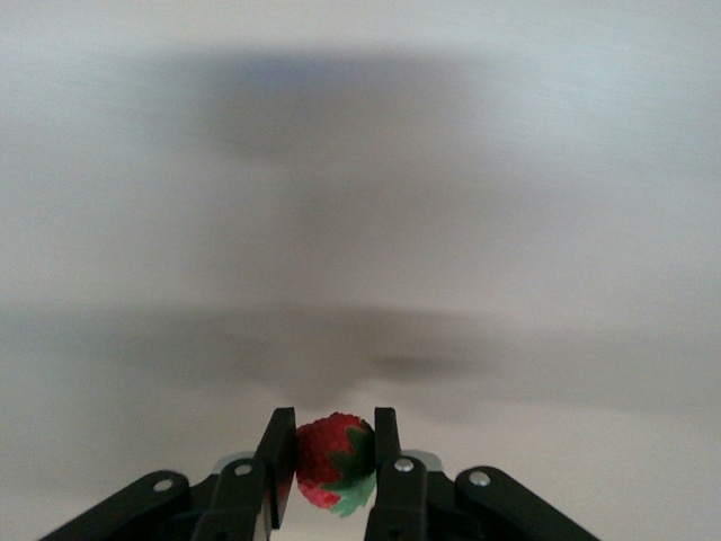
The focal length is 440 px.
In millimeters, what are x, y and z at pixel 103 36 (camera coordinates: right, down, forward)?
(-94, -85, 156)

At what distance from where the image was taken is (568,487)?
207 mm

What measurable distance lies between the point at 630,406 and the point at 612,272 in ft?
0.213

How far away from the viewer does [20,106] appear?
6.69 inches

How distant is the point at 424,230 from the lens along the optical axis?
168 mm

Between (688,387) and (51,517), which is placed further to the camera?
(51,517)

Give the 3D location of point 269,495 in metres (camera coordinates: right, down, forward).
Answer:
(-0.026, 0.063, 0.122)

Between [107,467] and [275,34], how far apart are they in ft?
0.793

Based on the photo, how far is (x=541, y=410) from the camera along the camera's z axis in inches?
7.59

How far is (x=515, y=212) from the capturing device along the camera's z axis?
0.529 ft

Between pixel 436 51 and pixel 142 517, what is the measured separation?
15.6cm

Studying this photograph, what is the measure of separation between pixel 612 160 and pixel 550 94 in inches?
1.27

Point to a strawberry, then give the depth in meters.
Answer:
(335, 460), 0.139 meters

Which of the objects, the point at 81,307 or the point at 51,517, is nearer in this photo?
the point at 81,307

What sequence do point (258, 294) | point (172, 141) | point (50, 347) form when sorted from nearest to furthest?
point (172, 141)
point (258, 294)
point (50, 347)

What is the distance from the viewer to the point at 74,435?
23.7cm

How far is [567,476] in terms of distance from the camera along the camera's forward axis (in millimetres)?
205

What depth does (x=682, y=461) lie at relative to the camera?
0.194 m
